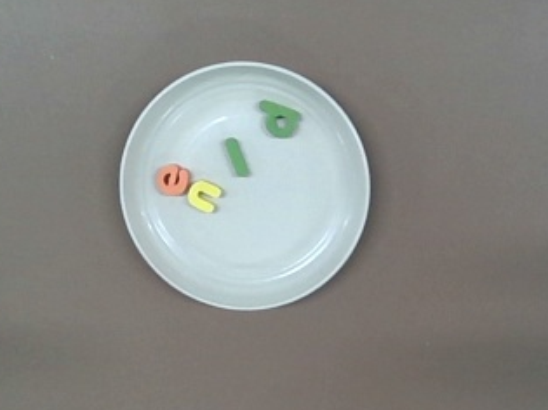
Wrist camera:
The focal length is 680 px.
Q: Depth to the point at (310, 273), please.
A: The camera is 556 millimetres from the point at (310, 273).
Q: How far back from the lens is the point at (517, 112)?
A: I'd estimate 541 millimetres.
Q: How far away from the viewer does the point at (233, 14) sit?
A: 538 millimetres or so.
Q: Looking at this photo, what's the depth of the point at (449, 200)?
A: Its depth is about 555 millimetres.
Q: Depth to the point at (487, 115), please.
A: About 542 millimetres from the camera.
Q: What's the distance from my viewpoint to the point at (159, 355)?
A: That's 589 millimetres.
